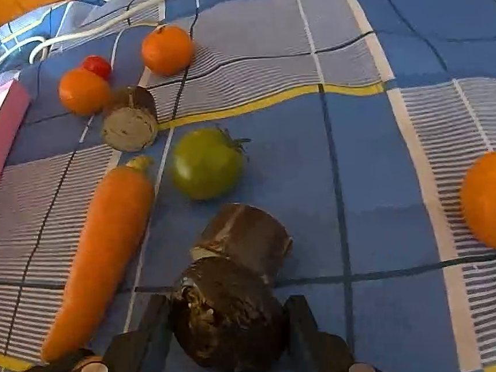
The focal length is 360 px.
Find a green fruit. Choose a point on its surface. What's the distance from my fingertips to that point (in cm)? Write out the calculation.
Where the fingertips would meet: at (230, 306), depth ≈ 12.9 cm
Green fruit: at (207, 164), depth ≈ 15.0 cm
Ahead = object depth - fingertip depth = 15.0 - 12.9 = 2.1 cm
Right of the fingertips ≈ -1.0 cm
Down from the fingertips ≈ -5.6 cm
Distance = sqrt(ahead^2 + right^2 + down^2) = sqrt(2.1^2 + (-1.0)^2 + (-5.6)^2) = 6.1 cm
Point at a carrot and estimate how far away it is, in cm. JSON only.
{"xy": [120, 205], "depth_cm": 15.5}
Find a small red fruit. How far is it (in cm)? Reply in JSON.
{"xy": [97, 65], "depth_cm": 25.2}
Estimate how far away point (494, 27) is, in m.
0.172
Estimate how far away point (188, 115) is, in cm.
21.0
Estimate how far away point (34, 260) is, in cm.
18.2
